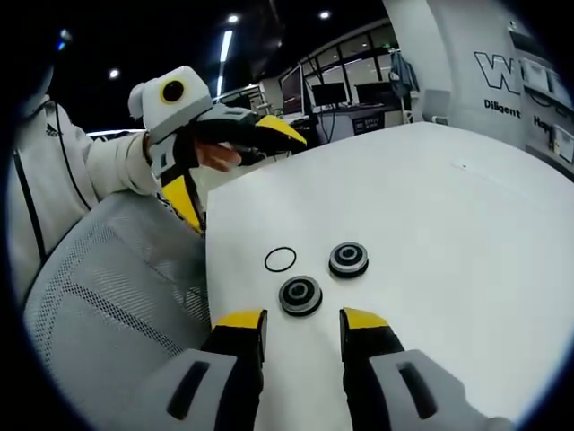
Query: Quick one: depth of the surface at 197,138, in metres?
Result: approximately 0.179 m
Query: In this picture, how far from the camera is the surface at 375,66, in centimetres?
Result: approximately 246.1 cm
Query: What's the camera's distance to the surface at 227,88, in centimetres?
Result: approximately 439.0 cm
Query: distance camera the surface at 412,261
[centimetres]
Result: approximately 18.3 cm
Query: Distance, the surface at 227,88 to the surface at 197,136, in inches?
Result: approximately 236.7 in
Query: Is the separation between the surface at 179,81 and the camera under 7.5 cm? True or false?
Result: false
